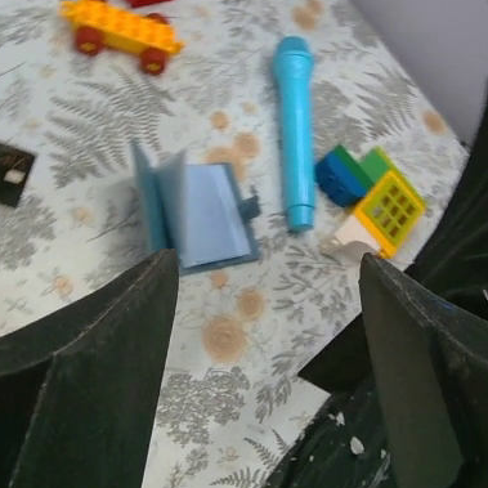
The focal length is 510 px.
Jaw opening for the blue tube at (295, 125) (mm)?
~36 millimetres

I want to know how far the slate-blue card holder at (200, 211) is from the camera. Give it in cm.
~47 centimetres

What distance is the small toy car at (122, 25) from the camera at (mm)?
~485 millimetres

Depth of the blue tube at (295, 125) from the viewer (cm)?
~55 centimetres

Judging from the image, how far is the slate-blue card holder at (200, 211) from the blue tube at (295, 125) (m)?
~0.15 metres

